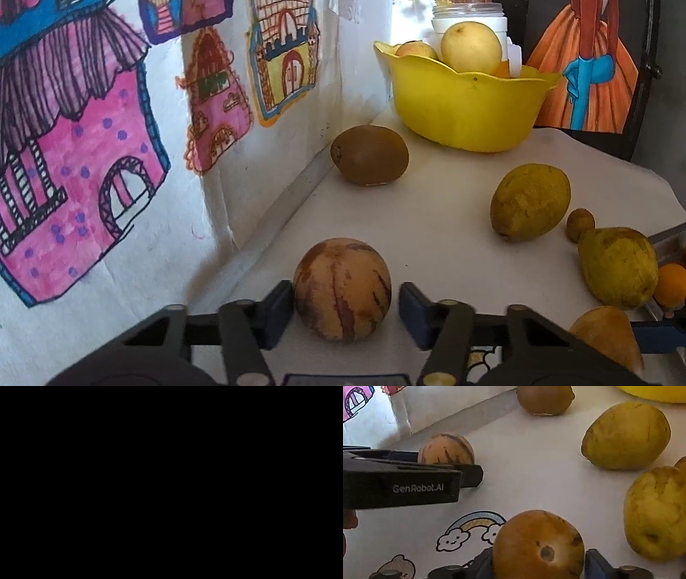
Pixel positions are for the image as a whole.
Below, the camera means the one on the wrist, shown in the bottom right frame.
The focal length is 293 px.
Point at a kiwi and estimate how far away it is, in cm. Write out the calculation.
Pixel: (544, 393)
Endpoints: (516, 394), (574, 394)
Span in pixels = 574 - 516 = 58 px
True span: about 6.4 cm
Depth = focal length * true span / span in pixels = 293 * 6.4 / 58 = 32.3 cm
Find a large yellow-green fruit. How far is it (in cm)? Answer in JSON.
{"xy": [626, 436], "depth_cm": 20.3}
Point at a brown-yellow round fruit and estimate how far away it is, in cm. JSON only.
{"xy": [538, 557], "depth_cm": 12.1}
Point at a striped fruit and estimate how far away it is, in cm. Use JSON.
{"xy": [445, 450], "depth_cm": 22.7}
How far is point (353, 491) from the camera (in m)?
0.117
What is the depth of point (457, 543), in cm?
19.7
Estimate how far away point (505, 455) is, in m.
0.277
